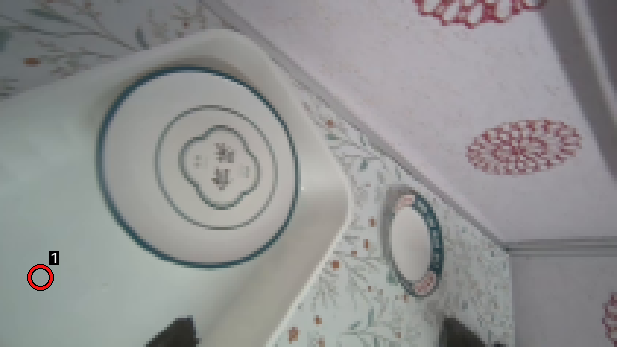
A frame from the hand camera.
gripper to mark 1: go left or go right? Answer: left
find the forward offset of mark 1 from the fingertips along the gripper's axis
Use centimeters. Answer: 9
